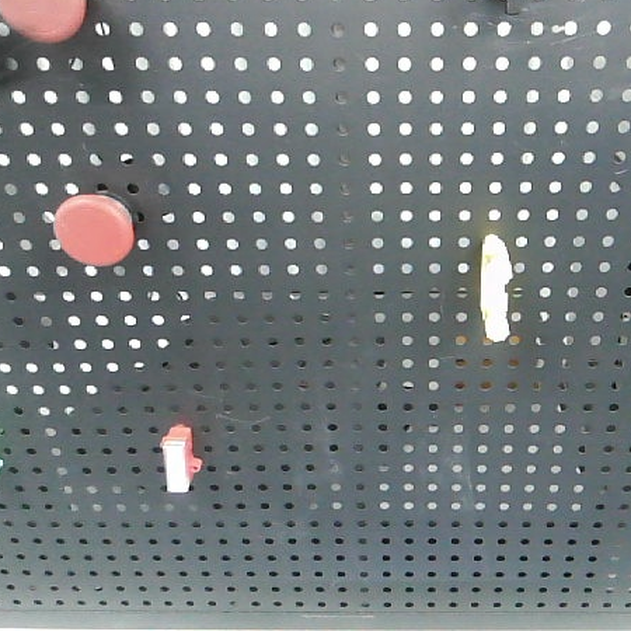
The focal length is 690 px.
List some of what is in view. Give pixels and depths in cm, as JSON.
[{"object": "black perforated pegboard", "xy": [313, 161], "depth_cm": 35.7}]
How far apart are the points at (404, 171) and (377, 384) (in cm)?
13.4
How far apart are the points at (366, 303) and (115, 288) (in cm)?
14.2
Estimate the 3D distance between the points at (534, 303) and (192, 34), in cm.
22.7
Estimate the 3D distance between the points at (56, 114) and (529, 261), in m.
0.256
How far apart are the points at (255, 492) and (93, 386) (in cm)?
12.4
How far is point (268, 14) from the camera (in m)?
0.327
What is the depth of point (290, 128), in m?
0.348
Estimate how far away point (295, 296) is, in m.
0.393
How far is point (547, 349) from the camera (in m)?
0.407
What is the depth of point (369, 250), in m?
0.382
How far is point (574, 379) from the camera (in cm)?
41.6
